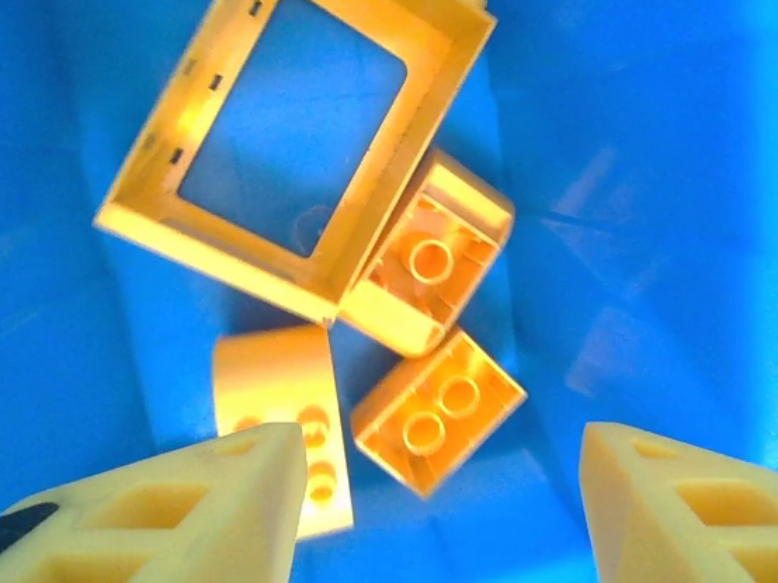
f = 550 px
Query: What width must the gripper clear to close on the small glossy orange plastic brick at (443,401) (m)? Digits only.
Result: 0.047
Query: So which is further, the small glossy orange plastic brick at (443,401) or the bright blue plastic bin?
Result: small glossy orange plastic brick
